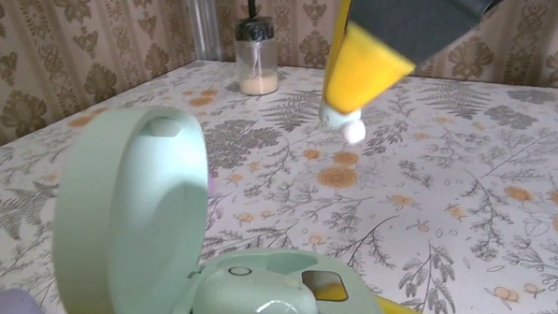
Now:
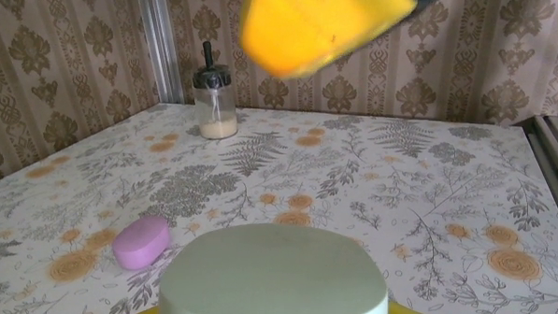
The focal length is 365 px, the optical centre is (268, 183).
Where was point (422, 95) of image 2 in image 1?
[477, 56]
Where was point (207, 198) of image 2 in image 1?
[249, 151]
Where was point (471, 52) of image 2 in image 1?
[541, 6]
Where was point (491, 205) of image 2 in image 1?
[557, 169]
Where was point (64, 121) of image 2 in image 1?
[103, 73]
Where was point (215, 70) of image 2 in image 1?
[258, 21]
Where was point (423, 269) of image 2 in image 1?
[481, 230]
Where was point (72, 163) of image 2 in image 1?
[112, 114]
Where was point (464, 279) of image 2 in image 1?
[527, 243]
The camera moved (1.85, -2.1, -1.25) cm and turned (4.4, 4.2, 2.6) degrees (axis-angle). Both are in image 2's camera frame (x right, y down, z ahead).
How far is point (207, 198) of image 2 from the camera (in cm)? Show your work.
Same point in image 1: (249, 151)
Lens distortion: small
With the camera's turn undone = (249, 151) rotated by (-4.4, -4.2, -2.6) degrees = (221, 181)
Parallax in y = 181 - 198 = -17 px
Pixels from centre = 181 - 183 = -2 px
Depth = (focal length * move down - pixels from centre * move ahead) / parallax = (365 * (-2.1) - (-2) * (-1.25)) / (-17) = (-766.5 - 2.5) / (-17) = -769 / (-17) = 45.2 cm
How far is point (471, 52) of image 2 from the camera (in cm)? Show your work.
Same point in image 1: (541, 6)
Lens distortion: small
With the camera's turn undone = (541, 6) rotated by (-4.4, -4.2, -2.6) degrees = (486, 36)
Parallax in y = 36 - 52 = -16 px
Pixels from centre = 36 - 183 = -147 px
Depth = (focal length * move down - pixels from centre * move ahead) / parallax = (365 * (-2.1) - (-147) * (-1.25)) / (-16) = (-766.5 - 183.75) / (-16) = -950.25 / (-16) = 59.4 cm
